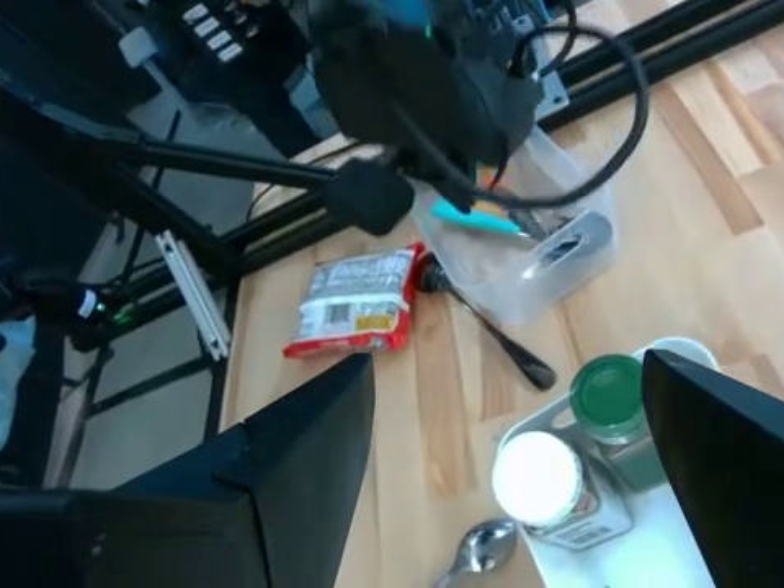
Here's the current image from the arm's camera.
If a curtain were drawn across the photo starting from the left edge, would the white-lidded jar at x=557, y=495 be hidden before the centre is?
No.

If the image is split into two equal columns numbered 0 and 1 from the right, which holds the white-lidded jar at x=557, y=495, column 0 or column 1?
Column 0.

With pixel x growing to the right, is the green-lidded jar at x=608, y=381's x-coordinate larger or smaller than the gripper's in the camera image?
Larger.

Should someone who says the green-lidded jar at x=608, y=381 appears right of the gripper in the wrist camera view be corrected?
No.

